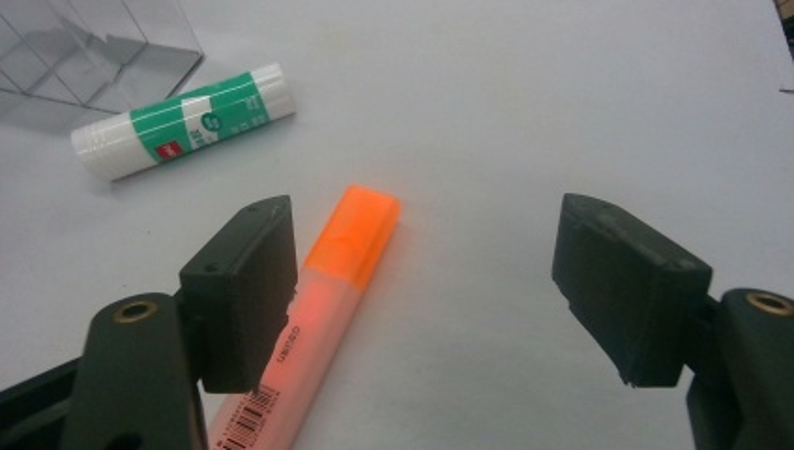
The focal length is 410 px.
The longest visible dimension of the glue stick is 9 cm.
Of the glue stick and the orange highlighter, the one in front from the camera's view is the orange highlighter.
